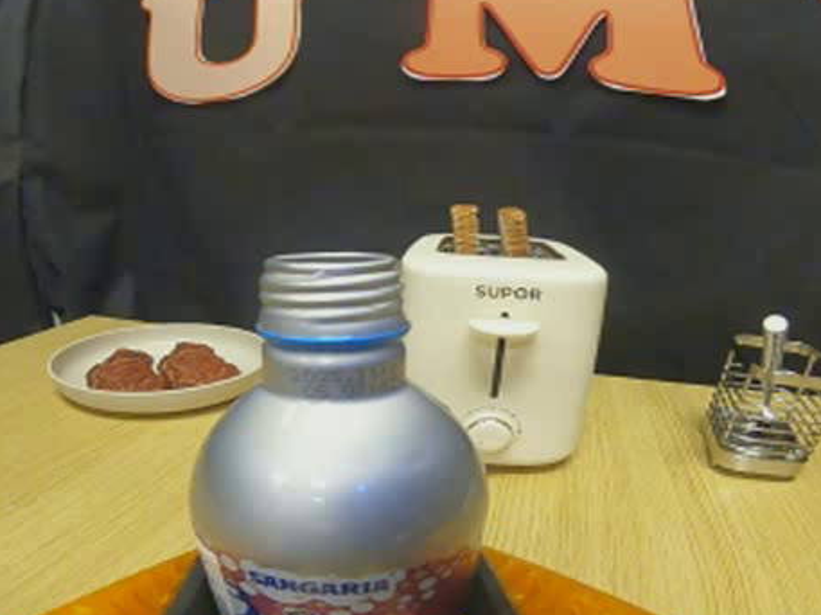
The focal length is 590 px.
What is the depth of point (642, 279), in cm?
65.3
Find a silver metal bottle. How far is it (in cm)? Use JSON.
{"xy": [338, 481], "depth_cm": 10.4}
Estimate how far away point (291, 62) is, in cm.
72.3
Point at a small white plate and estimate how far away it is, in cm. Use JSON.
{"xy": [155, 340], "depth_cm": 67.4}
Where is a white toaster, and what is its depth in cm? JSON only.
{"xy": [505, 313], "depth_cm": 35.2}
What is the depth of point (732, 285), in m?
0.601
